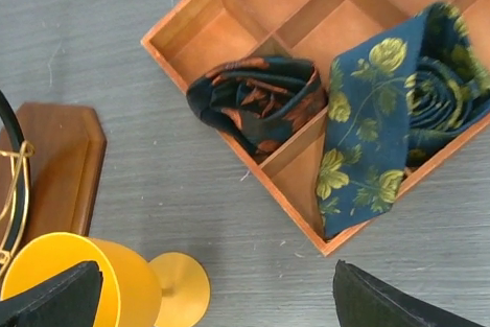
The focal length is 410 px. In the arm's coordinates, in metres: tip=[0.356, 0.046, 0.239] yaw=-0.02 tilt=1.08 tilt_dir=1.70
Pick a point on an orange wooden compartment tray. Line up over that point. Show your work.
Orange wooden compartment tray: pixel (311, 13)
Spot straight below the gripper: (288, 288)
Gap right in the image ~ 0.032 m
Gap up in the image ~ 0.238 m
Image right, in the arm's axes = (cos(yaw), sin(yaw)) = (cos(-0.02), sin(-0.02)) = (1.000, -0.020)
Image up, in the arm's axes = (-sin(yaw), cos(yaw)) = (0.020, 1.000)
Move = gap right * image right + gap up * image up = 0.032 * (1.000, -0.020) + 0.238 * (0.020, 1.000) = (0.037, 0.237) m
Goal = tip + move = (0.356, 0.046) + (0.037, 0.237) = (0.393, 0.283) m
Length of the move = sqrt(0.037**2 + 0.237**2) = 0.240 m
Already lined up (within 0.02 m)? 0.240 >= 0.02, so no
